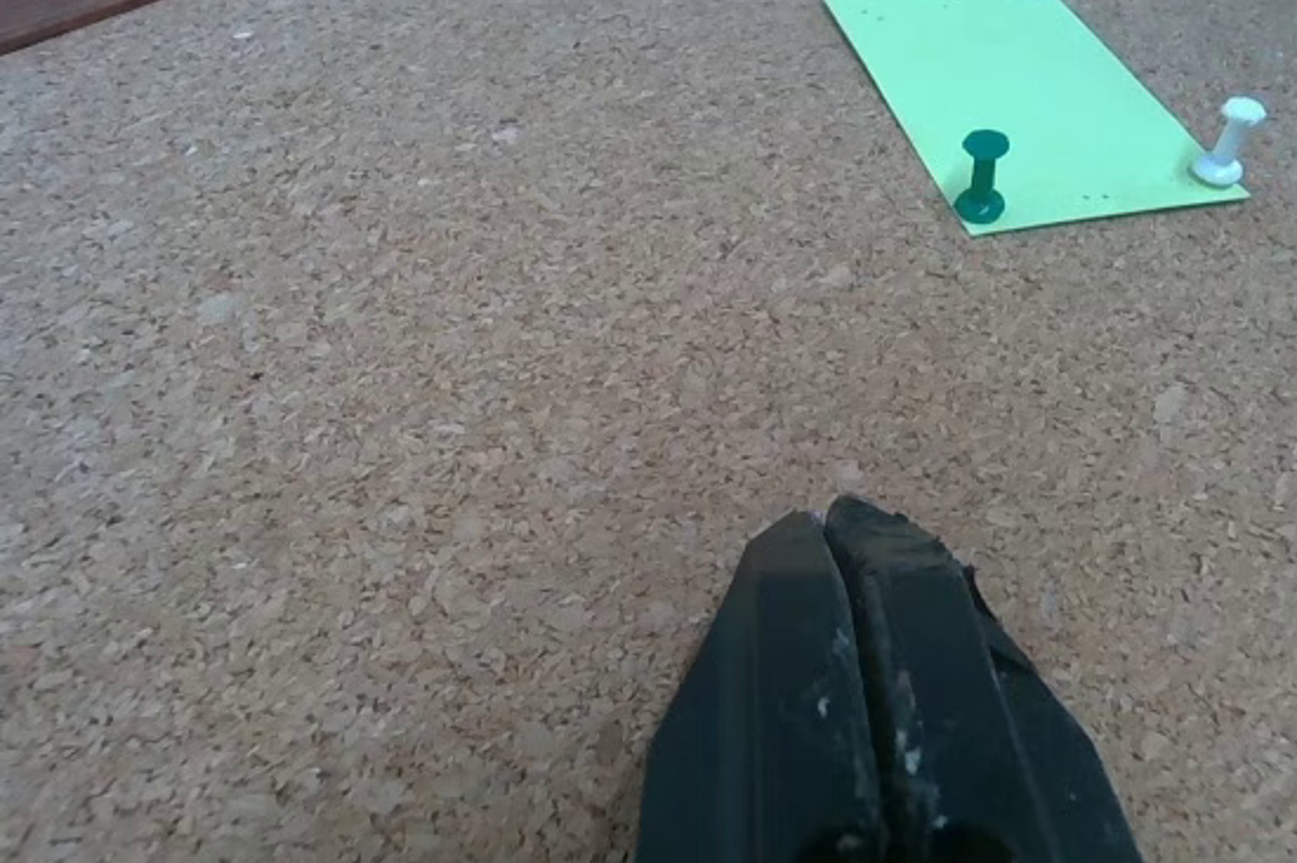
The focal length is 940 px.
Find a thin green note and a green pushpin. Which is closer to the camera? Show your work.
Thin green note: pixel (1015, 69), depth ≈ 17.4 cm
Green pushpin: pixel (984, 173), depth ≈ 13.9 cm
Compare the depths: 13.9 < 17.4
Answer: green pushpin
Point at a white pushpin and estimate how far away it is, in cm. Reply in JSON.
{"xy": [1227, 140], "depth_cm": 15.0}
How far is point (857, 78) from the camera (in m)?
0.168
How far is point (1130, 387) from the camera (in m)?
0.126
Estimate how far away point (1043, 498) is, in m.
0.113
